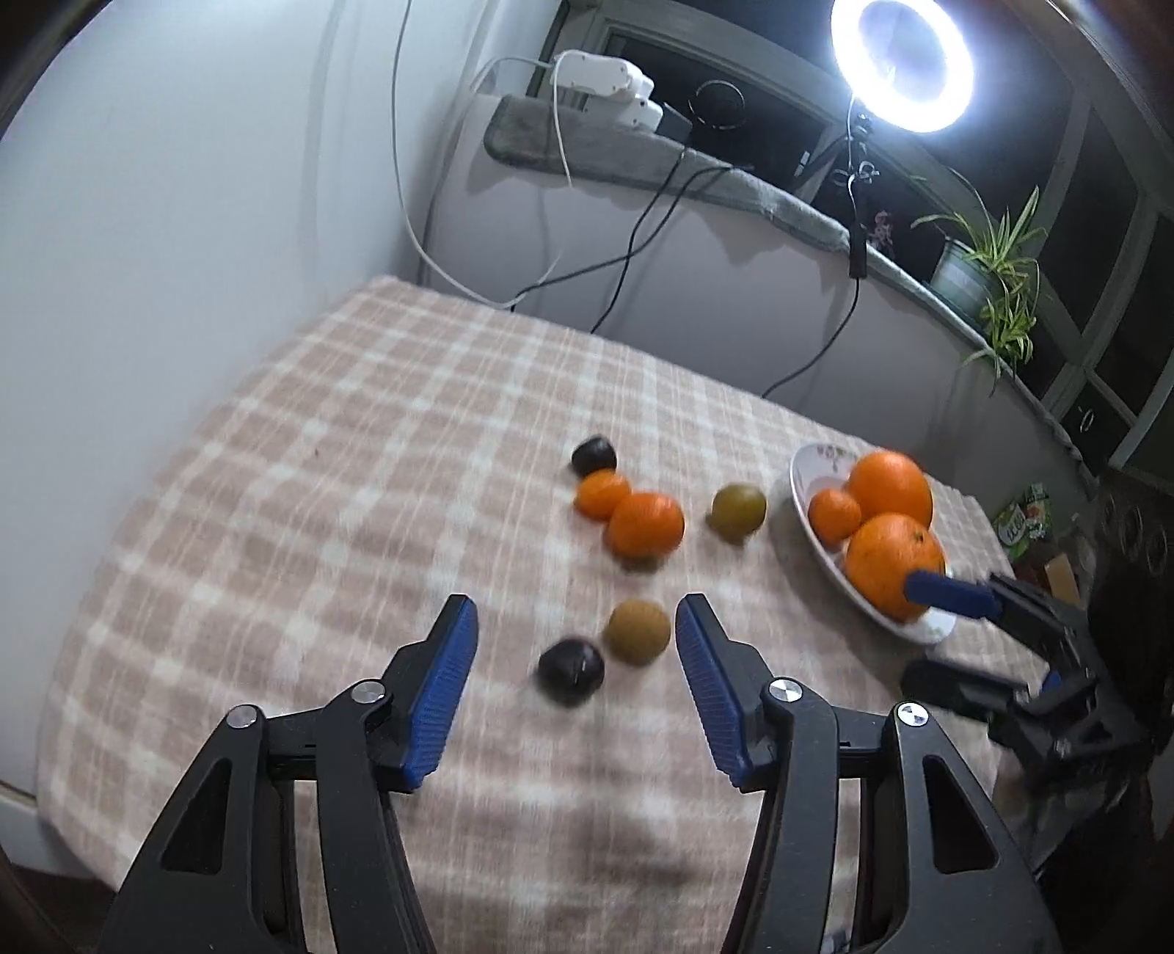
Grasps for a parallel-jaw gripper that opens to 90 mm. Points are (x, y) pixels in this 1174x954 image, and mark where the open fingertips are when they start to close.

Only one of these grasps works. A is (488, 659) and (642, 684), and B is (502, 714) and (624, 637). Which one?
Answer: A

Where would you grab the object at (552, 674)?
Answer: [[522, 637], [615, 709]]

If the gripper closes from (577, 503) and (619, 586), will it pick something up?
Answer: No

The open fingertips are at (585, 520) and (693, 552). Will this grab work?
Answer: Yes

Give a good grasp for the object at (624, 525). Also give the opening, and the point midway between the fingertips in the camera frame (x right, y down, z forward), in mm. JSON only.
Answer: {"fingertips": [[577, 520], [699, 547]], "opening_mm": 68, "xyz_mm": [31, 25, 227]}

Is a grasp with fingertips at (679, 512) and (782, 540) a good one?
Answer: No

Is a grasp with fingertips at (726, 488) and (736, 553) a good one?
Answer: Yes

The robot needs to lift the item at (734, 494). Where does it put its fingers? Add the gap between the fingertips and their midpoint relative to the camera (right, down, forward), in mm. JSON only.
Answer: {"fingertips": [[712, 490], [726, 543]], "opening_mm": 42, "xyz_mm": [82, 18, 258]}

